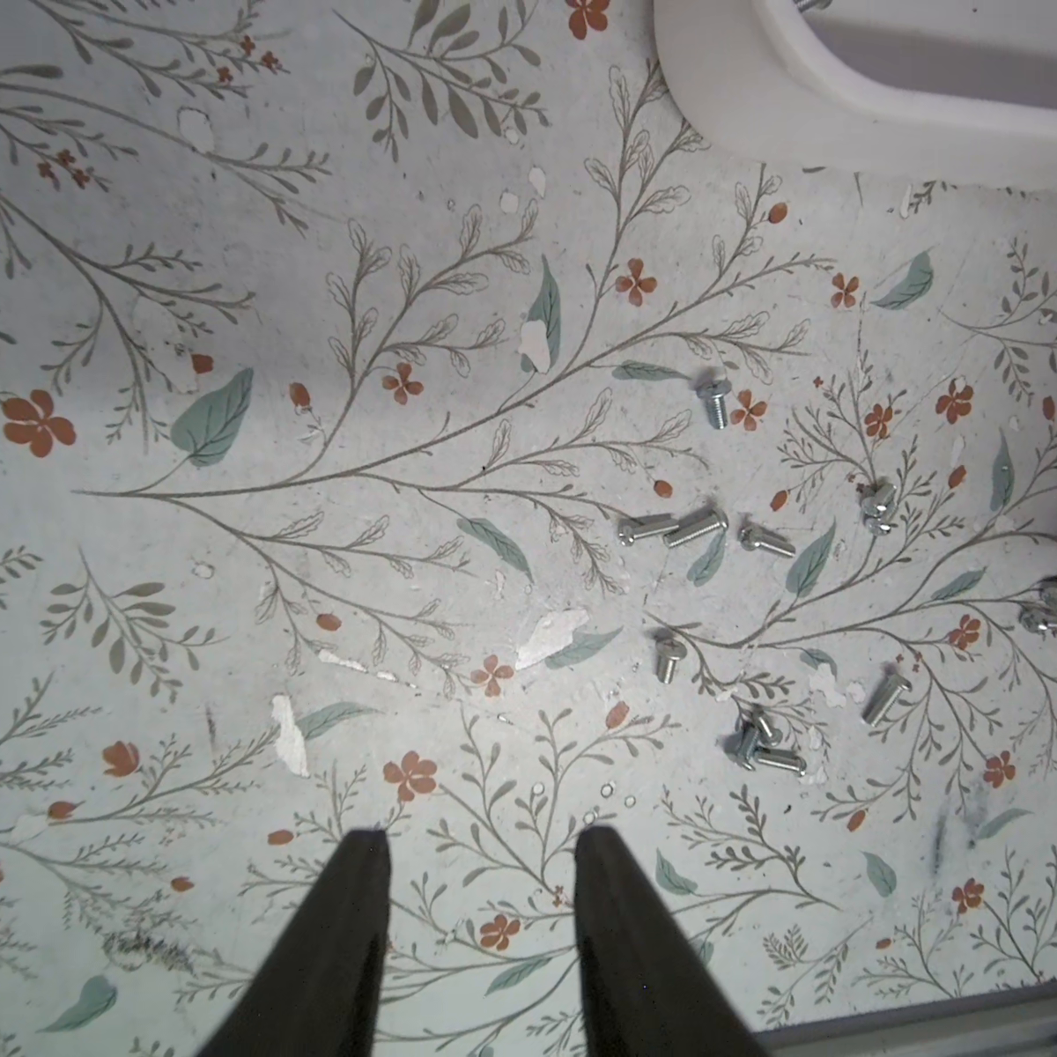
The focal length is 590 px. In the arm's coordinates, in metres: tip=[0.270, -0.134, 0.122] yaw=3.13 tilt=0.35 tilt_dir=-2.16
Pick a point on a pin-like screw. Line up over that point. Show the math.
Pin-like screw: at (753, 537)
Spot straight below the gripper: (428, 618)
Offset right in the picture ~ 0.120 m
Offset up in the picture ~ 0.023 m
Picture right, in the arm's axes = (cos(yaw), sin(yaw)) = (cos(3.13), sin(3.13)) = (-1.000, 0.012)
Picture up, in the arm's axes = (-sin(yaw), cos(yaw)) = (-0.012, -1.000)
Move = offset right * picture right + offset up * picture up = 0.120 * (-1.000, 0.012) + 0.023 * (-0.012, -1.000) = (-0.120, -0.022) m
Goal = tip + move = (0.270, -0.134) + (-0.120, -0.022) = (0.150, -0.156) m
Length of the move = sqrt((-0.120)**2 + (-0.022)**2) = 0.122 m
Already lined up (within 0.02 m)? 0.122 >= 0.02, so no
